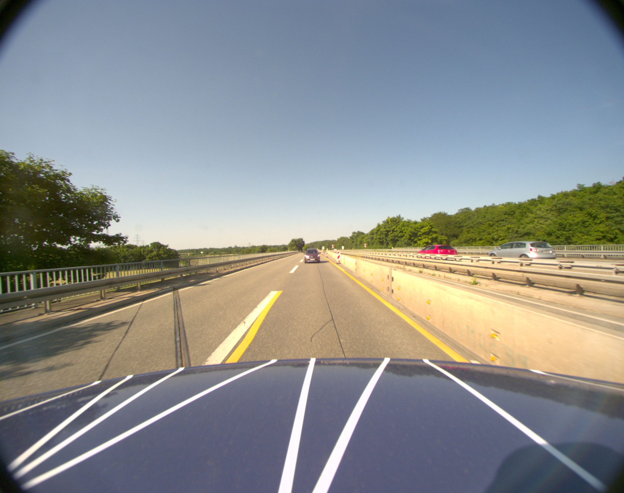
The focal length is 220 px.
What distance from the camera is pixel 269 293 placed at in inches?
318

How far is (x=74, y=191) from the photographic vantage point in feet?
30.9

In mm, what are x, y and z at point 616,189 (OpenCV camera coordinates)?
(47803, -9388, 34546)

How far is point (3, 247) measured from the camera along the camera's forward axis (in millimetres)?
6862

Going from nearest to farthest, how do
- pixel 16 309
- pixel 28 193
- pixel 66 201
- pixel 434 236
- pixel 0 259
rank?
pixel 16 309
pixel 0 259
pixel 28 193
pixel 66 201
pixel 434 236

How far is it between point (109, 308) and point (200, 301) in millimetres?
2285

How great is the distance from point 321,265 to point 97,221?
15.0m

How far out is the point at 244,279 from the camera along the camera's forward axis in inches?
476

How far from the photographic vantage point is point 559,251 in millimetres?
13131

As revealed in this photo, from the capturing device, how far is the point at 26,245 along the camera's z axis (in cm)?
707

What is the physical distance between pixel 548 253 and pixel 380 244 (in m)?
61.0

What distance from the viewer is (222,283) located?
10664mm

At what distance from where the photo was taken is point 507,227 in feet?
141

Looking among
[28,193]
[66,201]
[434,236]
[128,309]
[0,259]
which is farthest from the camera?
[434,236]

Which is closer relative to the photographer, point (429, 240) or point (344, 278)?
point (344, 278)

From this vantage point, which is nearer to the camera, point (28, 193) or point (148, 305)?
point (148, 305)

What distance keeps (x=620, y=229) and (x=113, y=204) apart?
5263cm

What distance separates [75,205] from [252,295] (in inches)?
303

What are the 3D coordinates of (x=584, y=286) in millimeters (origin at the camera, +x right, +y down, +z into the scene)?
(6676, 931, 5400)

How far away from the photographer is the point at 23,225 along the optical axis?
7491 mm

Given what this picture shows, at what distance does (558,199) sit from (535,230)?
884cm

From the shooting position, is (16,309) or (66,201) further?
(66,201)

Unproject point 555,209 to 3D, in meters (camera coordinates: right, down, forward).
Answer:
(41.01, -6.62, 37.13)
